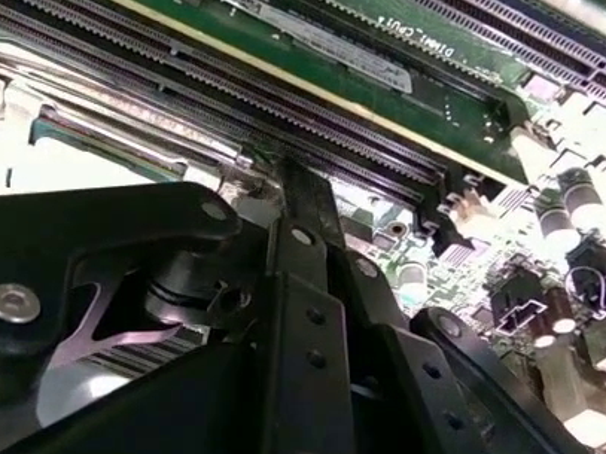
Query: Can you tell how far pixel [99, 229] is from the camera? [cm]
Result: Somewhere near 9 cm.
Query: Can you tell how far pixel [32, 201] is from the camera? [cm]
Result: Somewhere near 9 cm.
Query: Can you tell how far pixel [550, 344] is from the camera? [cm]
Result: Somewhere near 19 cm.
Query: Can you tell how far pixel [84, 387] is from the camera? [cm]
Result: Somewhere near 23 cm.
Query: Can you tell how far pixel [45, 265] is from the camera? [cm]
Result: Somewhere near 8 cm.
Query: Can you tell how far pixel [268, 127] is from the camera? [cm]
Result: Somewhere near 15 cm.
